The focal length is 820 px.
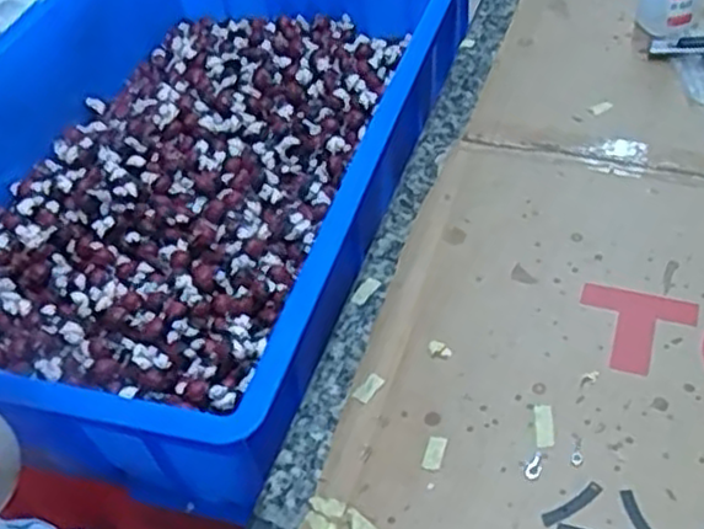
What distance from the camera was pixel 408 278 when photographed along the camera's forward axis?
16.81 inches

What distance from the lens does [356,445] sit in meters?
0.362

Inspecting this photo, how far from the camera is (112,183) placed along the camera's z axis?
2.711 ft

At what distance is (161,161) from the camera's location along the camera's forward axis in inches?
33.18

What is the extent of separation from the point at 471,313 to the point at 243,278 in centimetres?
35.6

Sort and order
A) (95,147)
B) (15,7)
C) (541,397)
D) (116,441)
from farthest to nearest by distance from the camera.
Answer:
(15,7), (95,147), (116,441), (541,397)

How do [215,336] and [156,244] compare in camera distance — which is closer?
[215,336]

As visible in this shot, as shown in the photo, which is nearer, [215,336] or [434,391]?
[434,391]

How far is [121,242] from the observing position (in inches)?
31.01

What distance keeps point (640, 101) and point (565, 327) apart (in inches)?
7.71

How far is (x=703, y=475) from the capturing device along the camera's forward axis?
32.8 cm

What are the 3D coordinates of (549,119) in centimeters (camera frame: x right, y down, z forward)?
(12.3, -8.9, 50.1)

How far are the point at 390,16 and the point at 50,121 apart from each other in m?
0.407

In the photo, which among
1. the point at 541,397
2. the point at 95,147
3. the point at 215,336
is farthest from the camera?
the point at 95,147

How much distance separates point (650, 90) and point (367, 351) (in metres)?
0.266

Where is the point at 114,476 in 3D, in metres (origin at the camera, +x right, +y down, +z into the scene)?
(-0.172, 0.158, 0.632)

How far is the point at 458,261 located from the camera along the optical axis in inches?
16.88

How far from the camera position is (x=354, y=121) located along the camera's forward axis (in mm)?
893

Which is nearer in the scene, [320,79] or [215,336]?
[215,336]

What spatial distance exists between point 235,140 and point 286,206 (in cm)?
11.8

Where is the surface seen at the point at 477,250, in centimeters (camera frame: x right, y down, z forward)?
(6.8, -0.7, 43.3)

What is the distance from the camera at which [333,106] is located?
2.993 ft

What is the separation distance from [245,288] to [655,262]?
1.296 ft
